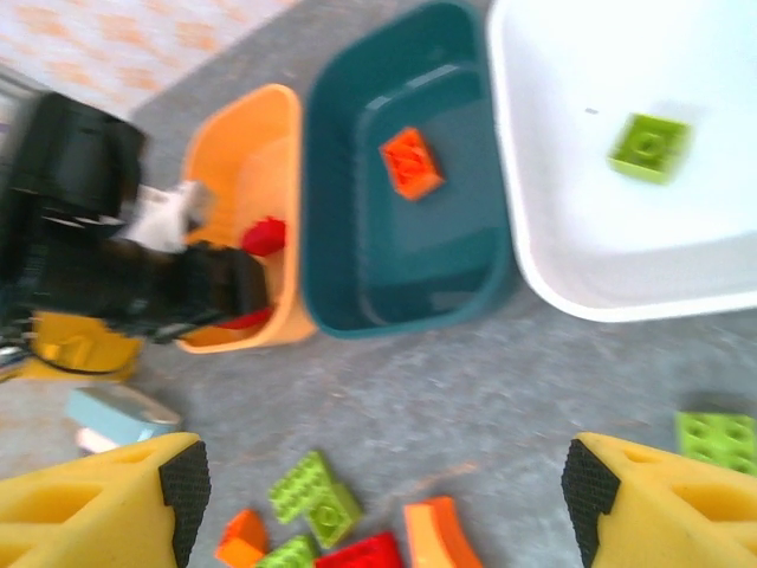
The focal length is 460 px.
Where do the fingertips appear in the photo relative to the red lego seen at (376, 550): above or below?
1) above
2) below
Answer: 1)
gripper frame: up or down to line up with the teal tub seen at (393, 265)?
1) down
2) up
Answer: 1)
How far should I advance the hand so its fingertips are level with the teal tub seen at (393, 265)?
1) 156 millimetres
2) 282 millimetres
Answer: 2)
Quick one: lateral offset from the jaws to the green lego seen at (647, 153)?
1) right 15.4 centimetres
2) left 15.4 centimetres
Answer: 1)
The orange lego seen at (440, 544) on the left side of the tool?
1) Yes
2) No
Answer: 2)
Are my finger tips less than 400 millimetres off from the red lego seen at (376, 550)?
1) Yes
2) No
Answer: 1)
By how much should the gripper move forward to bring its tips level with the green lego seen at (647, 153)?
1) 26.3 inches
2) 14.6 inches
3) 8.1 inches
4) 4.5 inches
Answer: 3)
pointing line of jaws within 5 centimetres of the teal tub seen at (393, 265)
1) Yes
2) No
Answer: 2)
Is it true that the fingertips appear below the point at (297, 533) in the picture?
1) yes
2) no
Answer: 2)
